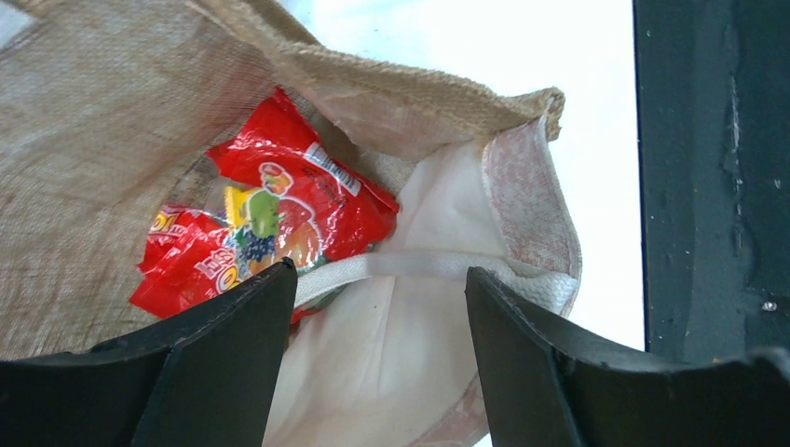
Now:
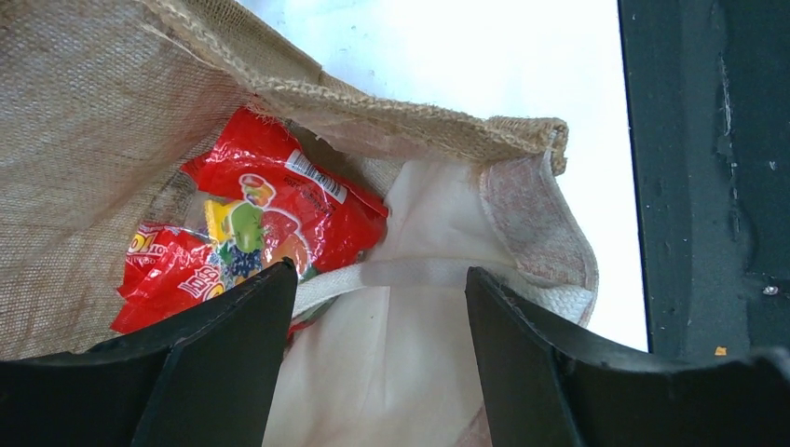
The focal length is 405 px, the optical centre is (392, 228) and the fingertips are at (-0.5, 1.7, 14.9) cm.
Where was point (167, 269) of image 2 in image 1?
[185, 249]
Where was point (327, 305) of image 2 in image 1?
[334, 294]
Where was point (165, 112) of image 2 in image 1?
[195, 94]
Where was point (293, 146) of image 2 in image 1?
[313, 139]
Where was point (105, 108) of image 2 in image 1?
[143, 85]
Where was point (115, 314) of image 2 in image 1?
[134, 289]
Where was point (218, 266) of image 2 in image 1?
[233, 250]
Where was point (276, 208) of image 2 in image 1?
[292, 196]
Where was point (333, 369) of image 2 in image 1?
[334, 356]
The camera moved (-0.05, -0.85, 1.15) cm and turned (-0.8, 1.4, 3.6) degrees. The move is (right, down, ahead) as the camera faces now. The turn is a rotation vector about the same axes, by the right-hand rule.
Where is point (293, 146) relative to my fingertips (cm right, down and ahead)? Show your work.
Match in image 1: (313, 139)
Lens distortion: small
With the camera's turn undone = (313, 139) rotated by (0.8, -1.4, -3.6) degrees = (297, 138)
Disparity in y = 138 - 146 = -8 px, too small to triangulate
Depth ≈ 27.4 cm
Right of the camera = (x - centre x) · depth / focal length = (293 - 392) · 27.4 / 405 = -6.7 cm
Down from the camera = (y - centre y) · depth / focal length = (146 - 228) · 27.4 / 405 = -5.5 cm
Offset = (right, down, depth) - fingertips = (-6.7, -5.5, 27.4) - (-0.5, 1.7, 14.9) = (-6.2, -7.2, 12.5) cm
Would the fingertips close on that exact spot? no
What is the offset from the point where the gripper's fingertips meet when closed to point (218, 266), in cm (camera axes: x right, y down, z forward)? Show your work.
Match in image 1: (233, 250)
Lens distortion: small, but the parallax is too slight for a reliable depth
Depth ≈ 30.5 cm
Right of the camera = (x - centre x) · depth / focal length = (218 - 392) · 30.5 / 405 = -13.1 cm
Down from the camera = (y - centre y) · depth / focal length = (266 - 228) · 30.5 / 405 = 2.9 cm
Offset = (right, down, depth) - fingertips = (-13.1, 2.9, 30.5) - (-0.5, 1.7, 14.9) = (-12.6, 1.2, 15.6) cm
Would the fingertips close on that exact spot? no
